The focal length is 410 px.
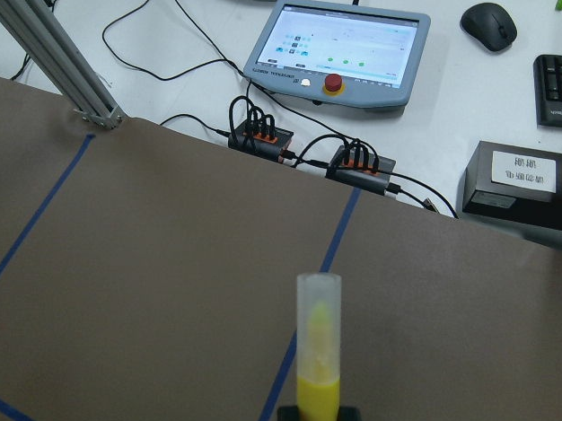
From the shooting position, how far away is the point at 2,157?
63.4 centimetres

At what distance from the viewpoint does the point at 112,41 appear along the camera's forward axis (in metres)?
0.875

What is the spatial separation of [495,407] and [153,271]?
0.408 meters

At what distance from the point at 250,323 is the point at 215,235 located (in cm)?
12.2

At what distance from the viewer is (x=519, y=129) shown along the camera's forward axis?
0.656 metres

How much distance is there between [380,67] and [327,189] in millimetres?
296

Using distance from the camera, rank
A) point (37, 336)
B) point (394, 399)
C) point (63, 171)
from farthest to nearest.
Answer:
point (63, 171) → point (37, 336) → point (394, 399)

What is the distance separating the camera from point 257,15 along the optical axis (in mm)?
848

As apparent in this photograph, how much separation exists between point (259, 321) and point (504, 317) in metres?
0.268

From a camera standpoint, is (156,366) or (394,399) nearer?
(394,399)

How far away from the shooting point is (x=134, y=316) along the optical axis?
50.1 cm

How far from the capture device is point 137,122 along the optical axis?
62.2cm

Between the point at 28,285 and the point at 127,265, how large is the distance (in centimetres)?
13.4

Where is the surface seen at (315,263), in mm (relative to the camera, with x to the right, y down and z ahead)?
(42, 64, 499)

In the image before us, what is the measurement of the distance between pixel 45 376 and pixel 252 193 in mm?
327

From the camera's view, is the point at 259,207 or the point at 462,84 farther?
the point at 462,84

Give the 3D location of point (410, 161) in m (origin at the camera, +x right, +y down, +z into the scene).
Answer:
(0.206, -0.078, 0.656)

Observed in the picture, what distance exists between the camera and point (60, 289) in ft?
1.733

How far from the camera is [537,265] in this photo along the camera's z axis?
464 mm

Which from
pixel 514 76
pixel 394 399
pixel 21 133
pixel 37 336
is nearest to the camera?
pixel 394 399

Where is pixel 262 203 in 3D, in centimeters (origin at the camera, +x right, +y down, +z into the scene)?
(-2.4, -0.9, 54.3)

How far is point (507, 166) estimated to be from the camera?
1.833ft

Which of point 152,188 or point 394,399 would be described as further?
point 152,188
